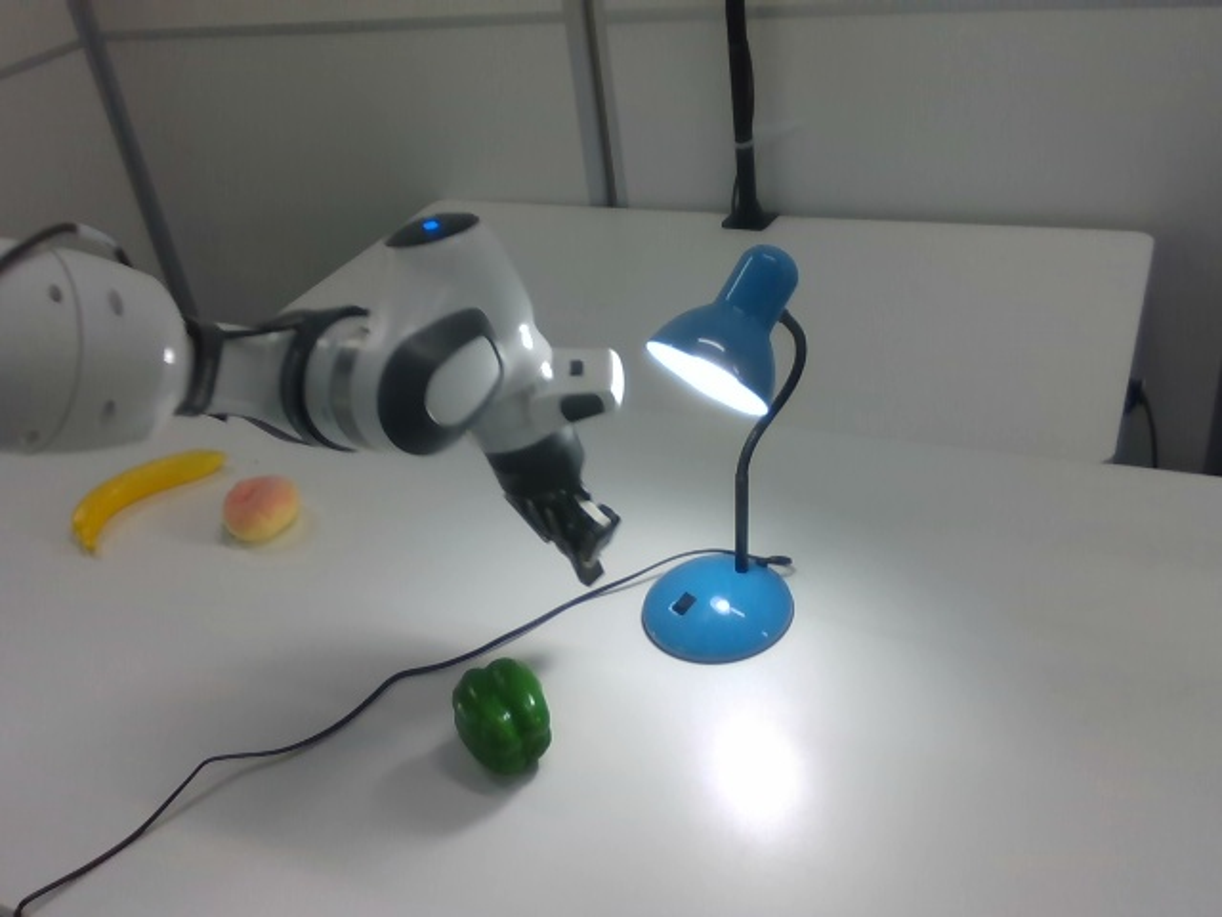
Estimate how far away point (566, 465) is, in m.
0.908
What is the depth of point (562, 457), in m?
0.903
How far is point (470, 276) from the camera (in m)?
0.794
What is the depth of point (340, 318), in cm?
80.9
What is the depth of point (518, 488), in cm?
91.1
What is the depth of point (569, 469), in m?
0.913
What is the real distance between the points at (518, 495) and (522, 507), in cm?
8.0
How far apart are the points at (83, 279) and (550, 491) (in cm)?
41.9
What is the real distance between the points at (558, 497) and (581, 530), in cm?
5.2
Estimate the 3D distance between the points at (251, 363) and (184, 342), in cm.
17.7
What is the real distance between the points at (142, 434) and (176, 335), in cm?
5.5
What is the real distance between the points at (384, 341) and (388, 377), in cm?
2.7
